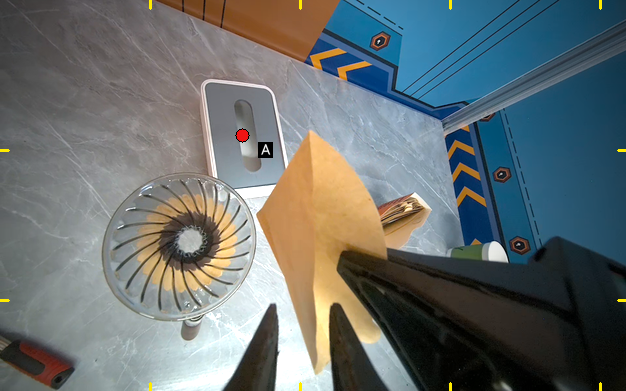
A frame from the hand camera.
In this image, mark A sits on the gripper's left.
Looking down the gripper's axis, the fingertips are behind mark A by 30.1 cm.
